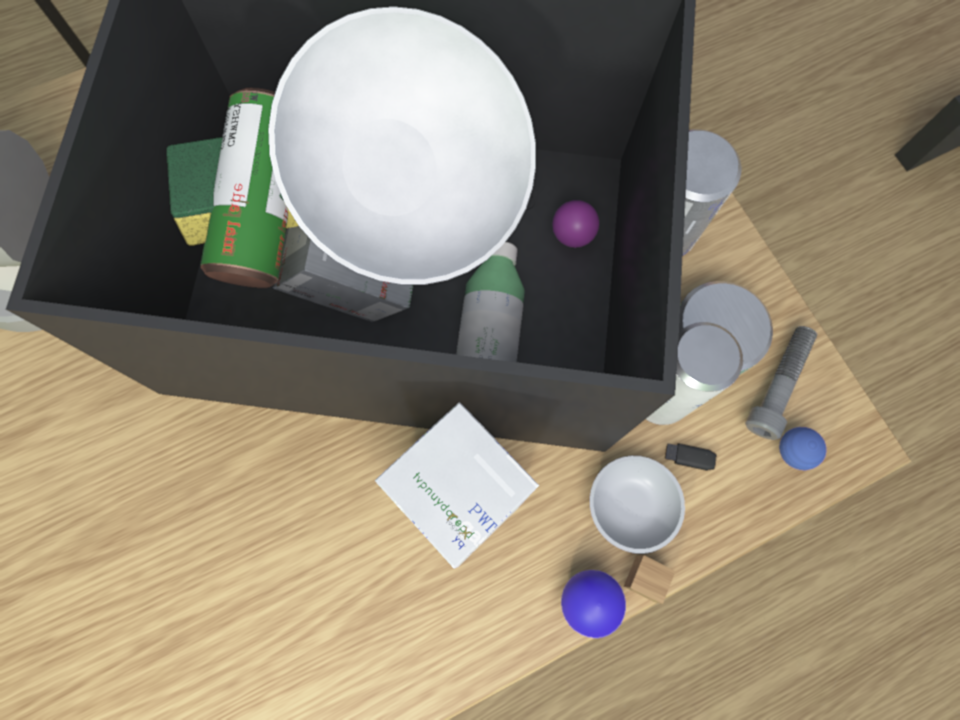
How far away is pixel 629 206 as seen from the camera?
2.023 feet

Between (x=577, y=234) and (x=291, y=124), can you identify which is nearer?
(x=291, y=124)

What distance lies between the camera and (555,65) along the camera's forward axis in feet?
1.923

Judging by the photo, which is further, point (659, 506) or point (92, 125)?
point (659, 506)

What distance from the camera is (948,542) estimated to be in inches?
55.88

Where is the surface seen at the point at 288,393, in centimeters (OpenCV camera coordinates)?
(-15.0, 2.6, 55.5)

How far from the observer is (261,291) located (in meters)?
0.659

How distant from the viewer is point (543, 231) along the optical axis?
26.81 inches

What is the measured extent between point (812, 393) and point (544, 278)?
0.870 ft

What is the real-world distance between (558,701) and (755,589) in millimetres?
440

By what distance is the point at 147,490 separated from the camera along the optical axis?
2.001ft

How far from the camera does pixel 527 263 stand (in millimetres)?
671

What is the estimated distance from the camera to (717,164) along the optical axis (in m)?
0.569

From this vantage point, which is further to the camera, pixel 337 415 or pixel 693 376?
pixel 337 415

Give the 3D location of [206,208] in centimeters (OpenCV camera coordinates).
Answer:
(-19.1, -10.6, 49.6)

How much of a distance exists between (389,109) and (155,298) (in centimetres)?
25.1

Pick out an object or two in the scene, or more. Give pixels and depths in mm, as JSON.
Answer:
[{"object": "box", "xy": [457, 485], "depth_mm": 424}, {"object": "bolt", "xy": [782, 386], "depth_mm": 620}]

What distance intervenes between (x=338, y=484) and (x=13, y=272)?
32.6cm
